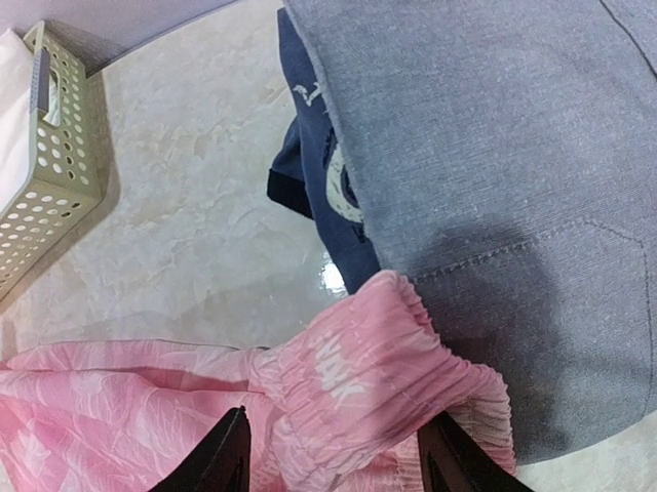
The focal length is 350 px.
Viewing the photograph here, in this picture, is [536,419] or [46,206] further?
[46,206]

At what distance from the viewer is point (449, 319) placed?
3.47 inches

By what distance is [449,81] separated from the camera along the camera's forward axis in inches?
3.52

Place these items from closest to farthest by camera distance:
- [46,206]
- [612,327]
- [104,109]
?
[612,327], [46,206], [104,109]

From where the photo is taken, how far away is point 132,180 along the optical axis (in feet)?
0.83

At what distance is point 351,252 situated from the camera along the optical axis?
0.13m

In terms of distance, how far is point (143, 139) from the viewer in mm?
257

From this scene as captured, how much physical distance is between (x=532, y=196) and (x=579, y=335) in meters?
0.04

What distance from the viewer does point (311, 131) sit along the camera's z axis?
0.14 m

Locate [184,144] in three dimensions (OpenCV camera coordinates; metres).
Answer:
(-0.112, -0.078, 0.247)

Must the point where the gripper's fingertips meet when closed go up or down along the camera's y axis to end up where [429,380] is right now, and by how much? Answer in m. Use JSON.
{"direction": "up", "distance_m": 0.021}

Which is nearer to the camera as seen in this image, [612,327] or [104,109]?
[612,327]

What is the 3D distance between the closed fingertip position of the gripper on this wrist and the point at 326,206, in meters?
0.08

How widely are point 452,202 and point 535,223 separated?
2.3 centimetres

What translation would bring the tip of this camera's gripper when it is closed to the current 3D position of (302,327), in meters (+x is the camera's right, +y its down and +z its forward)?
(-0.018, -0.002, 0.118)

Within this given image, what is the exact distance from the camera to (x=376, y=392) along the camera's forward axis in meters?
0.08

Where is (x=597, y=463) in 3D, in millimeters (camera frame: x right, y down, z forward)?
(184, 151, 158)

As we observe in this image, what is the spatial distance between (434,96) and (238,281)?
173 mm

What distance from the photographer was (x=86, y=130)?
26.0cm

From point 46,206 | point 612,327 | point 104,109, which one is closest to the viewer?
point 612,327

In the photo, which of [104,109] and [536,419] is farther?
[104,109]

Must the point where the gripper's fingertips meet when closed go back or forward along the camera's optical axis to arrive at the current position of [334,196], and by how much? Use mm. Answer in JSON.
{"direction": "forward", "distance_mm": 36}

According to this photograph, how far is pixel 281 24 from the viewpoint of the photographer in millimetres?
161

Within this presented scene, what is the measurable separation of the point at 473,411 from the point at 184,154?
9.82 inches

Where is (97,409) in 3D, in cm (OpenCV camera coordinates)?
(-17.4, 12.3, 20.1)

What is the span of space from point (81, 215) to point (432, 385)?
0.30 meters

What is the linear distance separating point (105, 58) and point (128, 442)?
38.0 centimetres
